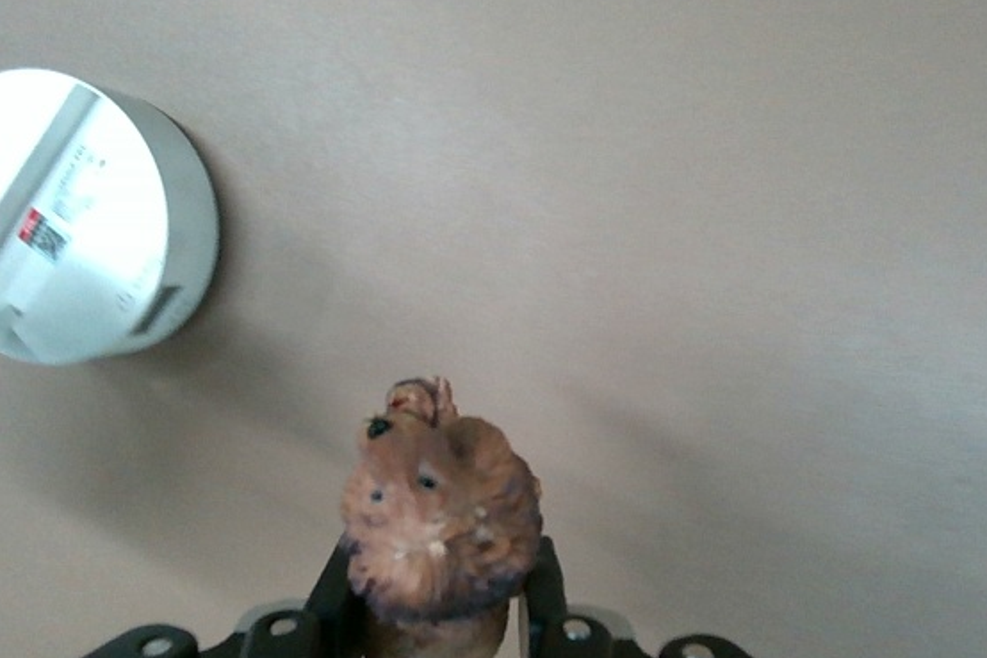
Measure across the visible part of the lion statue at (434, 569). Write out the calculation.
Real size ≈ 3.1 cm
Edges: (348, 569), (530, 569)
Size in pixels = 530 − 348 = 182 px
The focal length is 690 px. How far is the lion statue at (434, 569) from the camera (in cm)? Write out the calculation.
Depth = focal length × real size / size in pixels = 690 × 3.1 / 182 = 11.8 cm
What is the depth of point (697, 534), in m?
0.285
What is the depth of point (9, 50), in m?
0.306
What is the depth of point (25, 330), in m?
0.284
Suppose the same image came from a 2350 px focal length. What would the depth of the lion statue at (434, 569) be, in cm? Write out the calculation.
Depth = focal length × real size / size in pixels = 2350 × 3.1 / 182 = 40.0 cm
